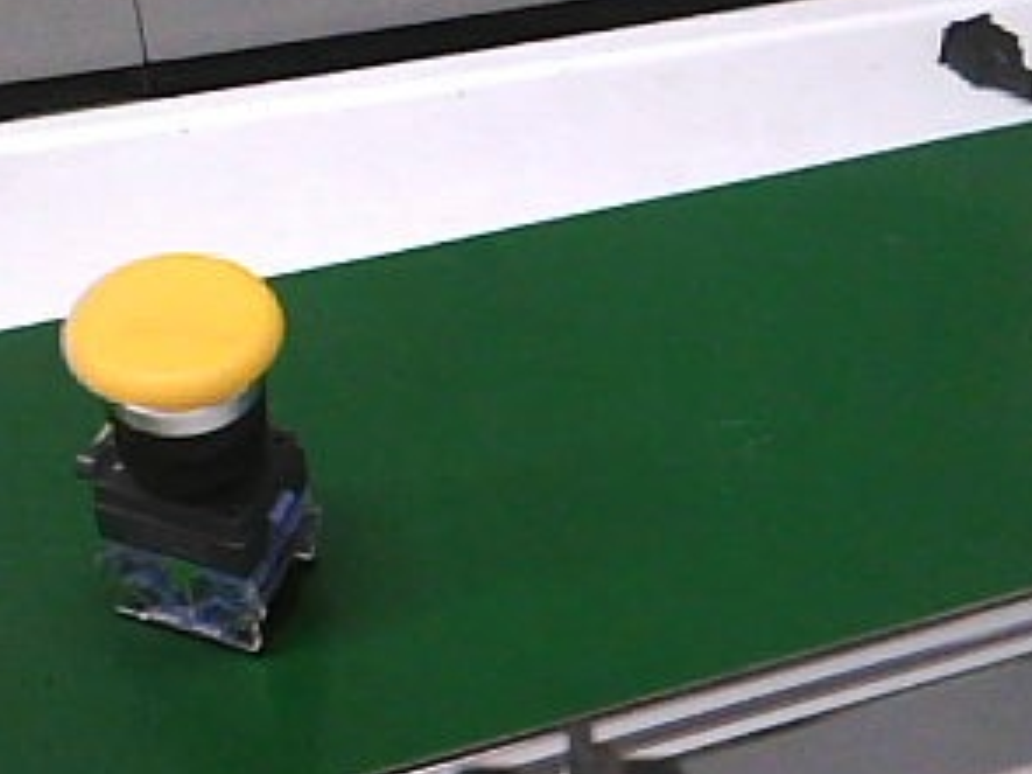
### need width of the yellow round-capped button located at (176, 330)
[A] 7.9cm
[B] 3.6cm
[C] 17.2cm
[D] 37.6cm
[B]

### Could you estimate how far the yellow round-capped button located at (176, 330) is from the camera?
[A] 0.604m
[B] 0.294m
[B]

